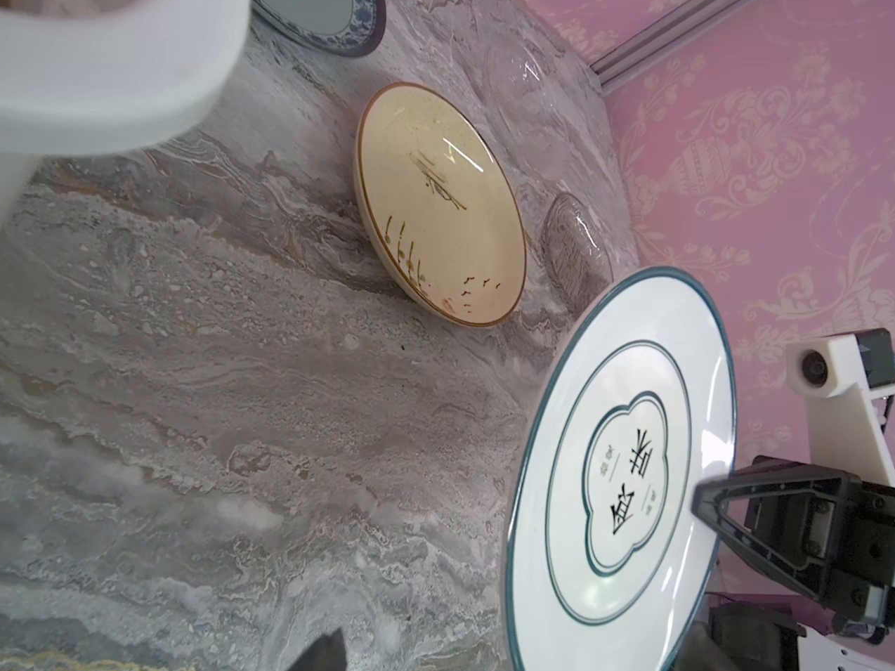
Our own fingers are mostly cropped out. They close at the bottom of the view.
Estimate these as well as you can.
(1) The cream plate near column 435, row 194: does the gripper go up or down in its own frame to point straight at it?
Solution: Up.
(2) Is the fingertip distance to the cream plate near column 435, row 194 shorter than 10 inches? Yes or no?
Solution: No.
